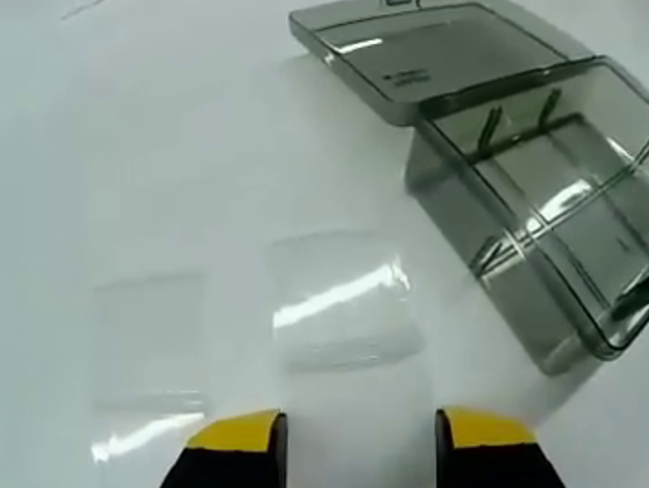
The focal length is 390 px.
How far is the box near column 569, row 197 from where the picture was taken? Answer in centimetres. 17.1 centimetres.
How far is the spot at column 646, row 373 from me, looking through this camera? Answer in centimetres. 12.5 centimetres.
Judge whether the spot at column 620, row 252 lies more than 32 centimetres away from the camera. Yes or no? No.
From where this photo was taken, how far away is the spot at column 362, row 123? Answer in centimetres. 19.6 centimetres.
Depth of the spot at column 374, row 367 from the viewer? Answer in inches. 5.3 inches.
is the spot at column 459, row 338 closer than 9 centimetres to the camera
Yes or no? No.
